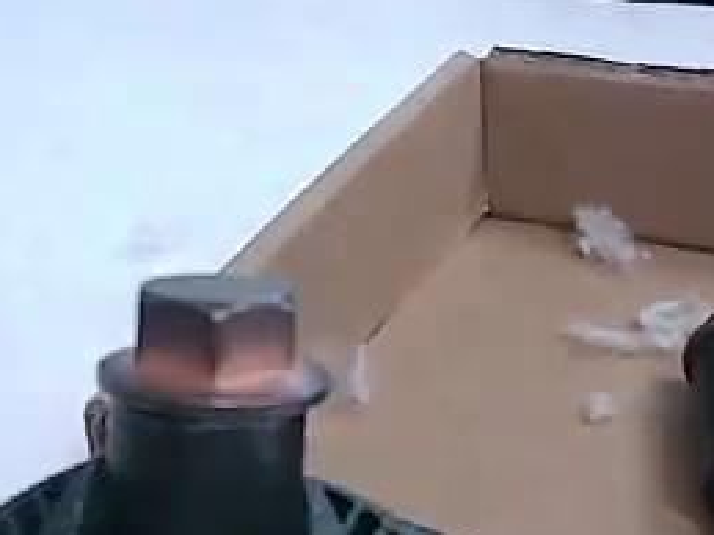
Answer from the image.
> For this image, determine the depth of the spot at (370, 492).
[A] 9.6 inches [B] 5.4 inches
A
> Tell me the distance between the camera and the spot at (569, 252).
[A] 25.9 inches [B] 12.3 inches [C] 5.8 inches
B
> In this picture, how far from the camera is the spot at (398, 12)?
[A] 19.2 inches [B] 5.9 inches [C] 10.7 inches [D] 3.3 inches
A
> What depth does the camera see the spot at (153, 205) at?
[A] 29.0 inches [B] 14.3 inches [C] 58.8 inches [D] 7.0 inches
B
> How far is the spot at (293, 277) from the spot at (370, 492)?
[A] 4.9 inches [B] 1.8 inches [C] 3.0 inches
B
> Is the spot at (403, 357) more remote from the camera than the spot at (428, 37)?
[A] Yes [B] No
B
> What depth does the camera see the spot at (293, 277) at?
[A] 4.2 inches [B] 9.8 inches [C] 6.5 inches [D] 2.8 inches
B
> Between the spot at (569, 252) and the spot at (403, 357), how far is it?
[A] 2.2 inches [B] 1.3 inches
A
